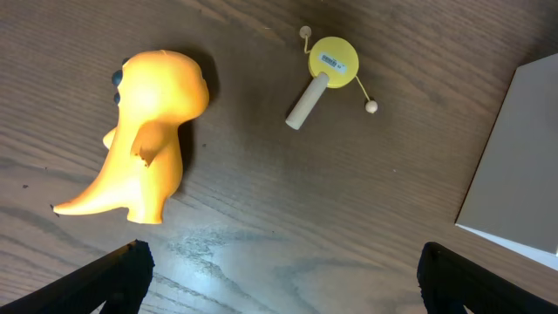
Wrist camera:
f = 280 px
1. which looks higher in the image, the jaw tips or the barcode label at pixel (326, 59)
The barcode label at pixel (326, 59).
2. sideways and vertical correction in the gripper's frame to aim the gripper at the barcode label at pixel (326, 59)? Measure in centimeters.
4.4 cm right, then 3.7 cm up.
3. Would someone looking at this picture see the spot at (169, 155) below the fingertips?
No.
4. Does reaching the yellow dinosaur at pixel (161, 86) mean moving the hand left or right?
Left.
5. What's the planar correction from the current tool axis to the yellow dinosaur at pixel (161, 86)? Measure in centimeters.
8.9 cm left, then 2.7 cm up.
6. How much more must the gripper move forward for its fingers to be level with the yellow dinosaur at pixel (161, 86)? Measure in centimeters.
14.2 cm.
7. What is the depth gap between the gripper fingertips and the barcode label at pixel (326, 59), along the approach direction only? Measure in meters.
0.217 m.
